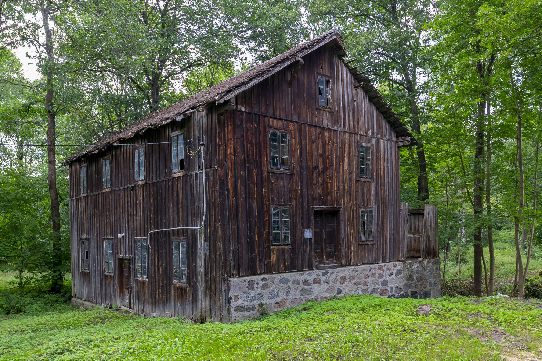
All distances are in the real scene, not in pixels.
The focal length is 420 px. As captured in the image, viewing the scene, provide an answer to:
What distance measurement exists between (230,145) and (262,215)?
84.6 inches

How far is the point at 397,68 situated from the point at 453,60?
5254mm

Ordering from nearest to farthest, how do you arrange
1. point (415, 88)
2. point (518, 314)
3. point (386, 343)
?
point (386, 343)
point (518, 314)
point (415, 88)

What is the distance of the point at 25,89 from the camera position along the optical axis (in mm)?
31359

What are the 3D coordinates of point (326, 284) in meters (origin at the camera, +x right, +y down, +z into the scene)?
(1.71, 3.21, 13.08)

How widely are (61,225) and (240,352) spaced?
21283 millimetres

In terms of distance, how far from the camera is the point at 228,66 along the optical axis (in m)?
26.2

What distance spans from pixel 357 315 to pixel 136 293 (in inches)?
308

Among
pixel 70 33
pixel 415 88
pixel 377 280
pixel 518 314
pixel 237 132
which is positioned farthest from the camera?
pixel 415 88

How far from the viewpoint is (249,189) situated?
11.6 meters

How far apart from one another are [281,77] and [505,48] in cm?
714

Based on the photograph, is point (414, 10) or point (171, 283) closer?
point (171, 283)

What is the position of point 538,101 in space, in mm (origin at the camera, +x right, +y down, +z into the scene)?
(8542, -2537, 13547)

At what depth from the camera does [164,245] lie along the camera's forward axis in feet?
42.7

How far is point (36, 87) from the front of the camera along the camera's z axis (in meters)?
21.2

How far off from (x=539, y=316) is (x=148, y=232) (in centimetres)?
1084

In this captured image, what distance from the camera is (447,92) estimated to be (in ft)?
60.7

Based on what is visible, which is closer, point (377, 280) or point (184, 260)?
point (184, 260)

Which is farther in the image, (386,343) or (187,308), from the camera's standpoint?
(187,308)

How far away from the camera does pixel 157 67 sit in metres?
26.0

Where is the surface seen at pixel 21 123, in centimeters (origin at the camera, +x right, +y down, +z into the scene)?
(-1267, -290, 2152)

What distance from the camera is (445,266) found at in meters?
22.2

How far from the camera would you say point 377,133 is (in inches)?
611
